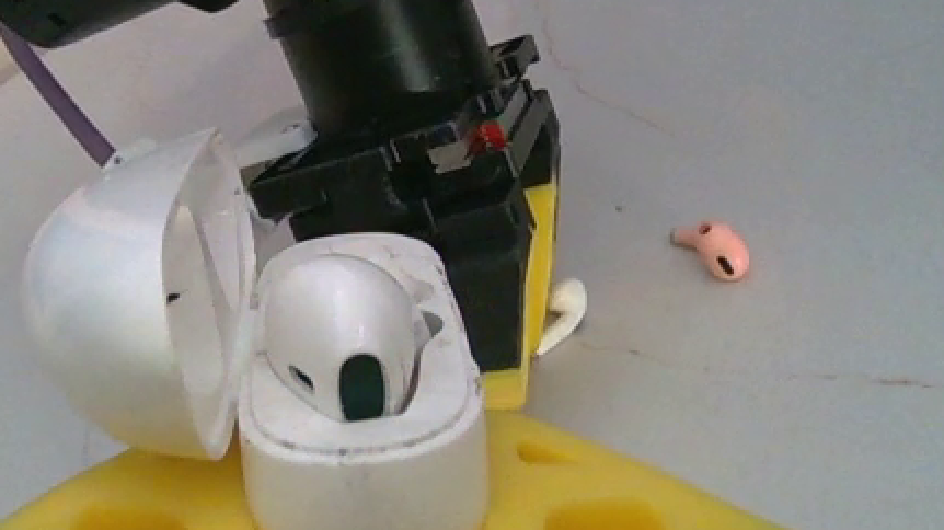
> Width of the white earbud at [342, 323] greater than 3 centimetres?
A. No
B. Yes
A
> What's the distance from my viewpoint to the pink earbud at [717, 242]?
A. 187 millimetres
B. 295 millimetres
B
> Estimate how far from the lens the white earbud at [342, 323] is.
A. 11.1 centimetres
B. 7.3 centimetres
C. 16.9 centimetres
B
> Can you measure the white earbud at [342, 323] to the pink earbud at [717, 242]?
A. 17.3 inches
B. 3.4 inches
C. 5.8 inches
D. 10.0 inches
D
